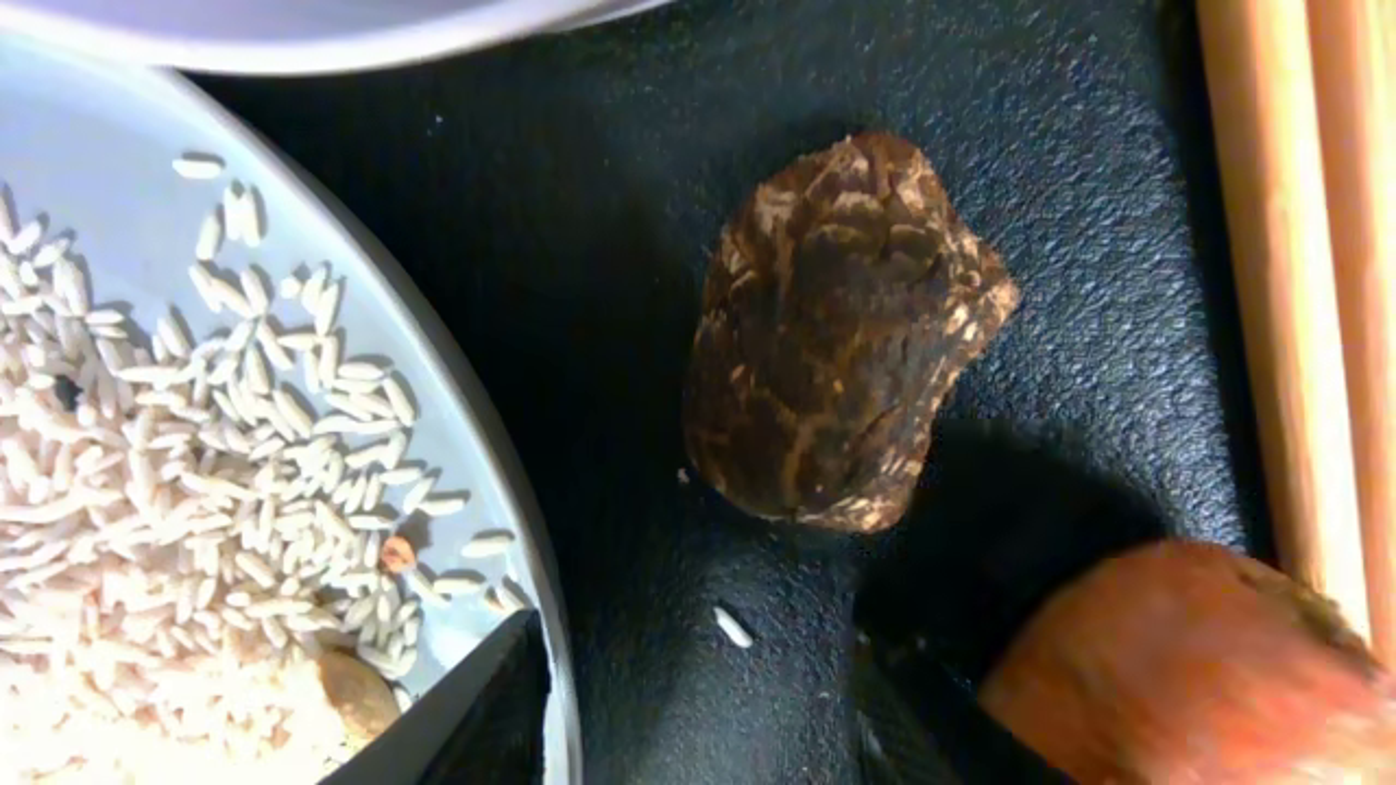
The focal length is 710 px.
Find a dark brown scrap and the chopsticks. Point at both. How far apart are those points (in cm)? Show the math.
Dark brown scrap: at (840, 328), depth ≈ 6.5 cm
Chopsticks: at (1309, 284), depth ≈ 7.2 cm
Offset across the image ≈ 5.1 cm
Depth offset = 7.2 − 6.5 = 0.7 cm
Straight-line distance = √(offset across the image² + depth offset²) = √(5.1² + 0.7²) = 5.1 cm
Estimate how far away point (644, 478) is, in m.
0.096
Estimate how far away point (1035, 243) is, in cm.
8.0
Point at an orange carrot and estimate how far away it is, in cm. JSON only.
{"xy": [1189, 668], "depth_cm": 6.9}
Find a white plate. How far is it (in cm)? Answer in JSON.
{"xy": [472, 472], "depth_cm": 9.8}
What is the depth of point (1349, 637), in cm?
6.7
